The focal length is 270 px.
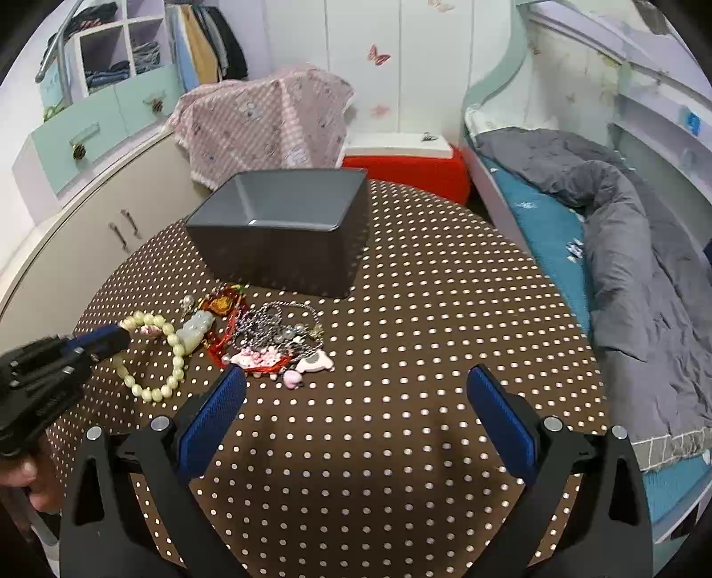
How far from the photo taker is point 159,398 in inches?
6.33

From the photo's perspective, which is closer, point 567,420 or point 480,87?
point 567,420

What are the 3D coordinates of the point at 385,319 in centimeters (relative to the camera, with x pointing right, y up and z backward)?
(2.3, -2.1, -20.6)

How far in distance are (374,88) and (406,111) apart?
0.228 m

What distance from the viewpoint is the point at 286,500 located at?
12.2 centimetres

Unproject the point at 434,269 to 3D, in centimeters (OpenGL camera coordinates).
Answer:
(7.0, 1.9, -23.6)

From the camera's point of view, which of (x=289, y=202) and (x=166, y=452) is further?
(x=289, y=202)

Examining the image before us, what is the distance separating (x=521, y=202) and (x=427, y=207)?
758 mm

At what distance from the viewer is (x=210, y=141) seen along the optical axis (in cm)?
85.2

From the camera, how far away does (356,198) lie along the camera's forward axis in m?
0.204

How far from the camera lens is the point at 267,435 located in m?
0.150

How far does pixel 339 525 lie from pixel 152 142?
1.112m

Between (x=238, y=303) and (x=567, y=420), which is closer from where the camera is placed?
(x=567, y=420)

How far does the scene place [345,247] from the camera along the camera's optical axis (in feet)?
0.635

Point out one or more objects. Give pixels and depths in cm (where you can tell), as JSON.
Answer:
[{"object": "pink checked cloth", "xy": [267, 120], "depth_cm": 78.7}, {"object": "strand", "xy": [178, 351]}, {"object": "open-topped grey box", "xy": [285, 249], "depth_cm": 19.2}, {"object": "red stool", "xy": [409, 169], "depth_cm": 126.6}, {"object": "silver chain", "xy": [276, 324]}, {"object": "grey duvet", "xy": [631, 231]}]

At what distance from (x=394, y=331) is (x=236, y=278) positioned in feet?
0.487

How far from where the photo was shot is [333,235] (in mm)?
173

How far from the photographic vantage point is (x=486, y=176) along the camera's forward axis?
103.7cm
